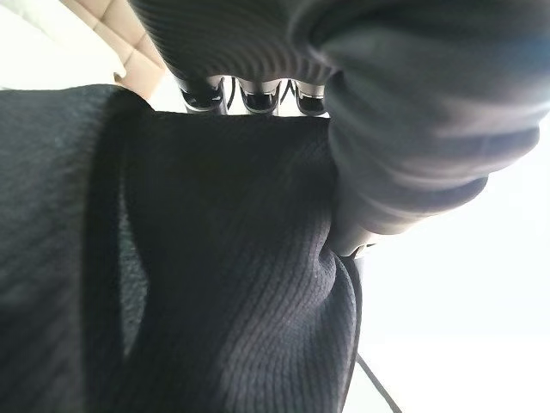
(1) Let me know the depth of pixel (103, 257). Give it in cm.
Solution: 6.3 cm
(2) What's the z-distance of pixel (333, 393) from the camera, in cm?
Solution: 7.4 cm
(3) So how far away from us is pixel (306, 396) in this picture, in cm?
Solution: 7.0 cm
